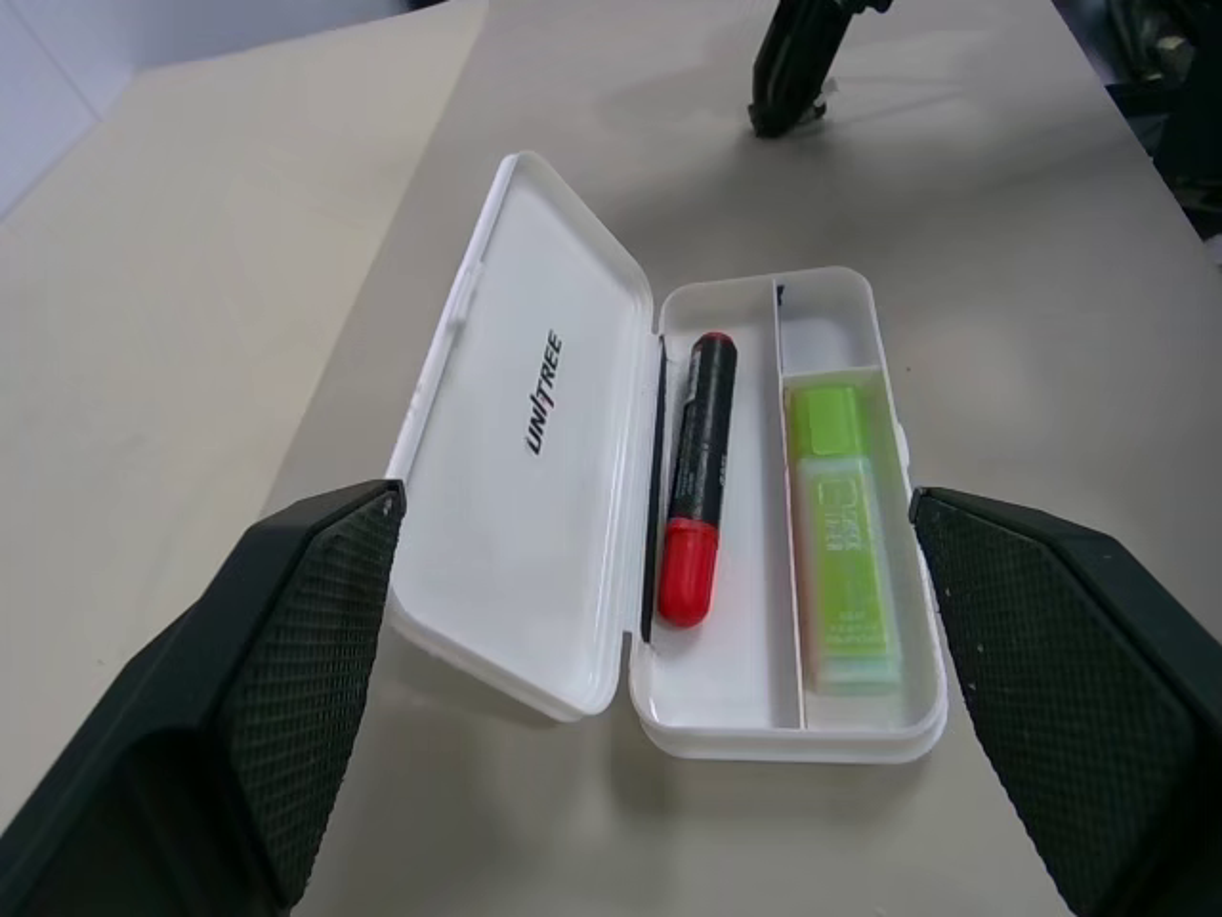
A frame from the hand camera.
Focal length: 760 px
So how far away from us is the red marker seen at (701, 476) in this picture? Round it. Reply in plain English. Looking through the camera, the red marker seen at (701, 476) is about 26 cm away.
